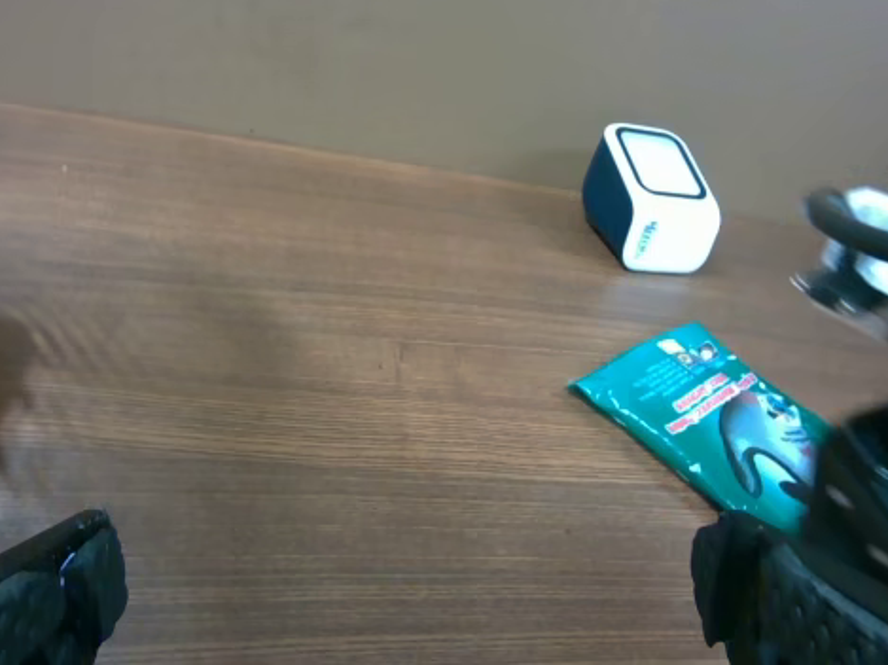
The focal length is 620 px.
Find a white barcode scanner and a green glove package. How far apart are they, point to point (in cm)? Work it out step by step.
White barcode scanner: pixel (650, 201), depth ≈ 50.5 cm
Green glove package: pixel (722, 427), depth ≈ 36.6 cm
Difference in the image plane ≈ 16.3 cm
Depth difference = 50.5 - 36.6 = 13.9 cm
Total distance = √(difference in the image plane² + depth difference²) = √(16.3² + 13.9²) = 21.4 cm
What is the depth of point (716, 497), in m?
0.329
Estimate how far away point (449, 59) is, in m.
0.559
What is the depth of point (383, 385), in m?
0.357
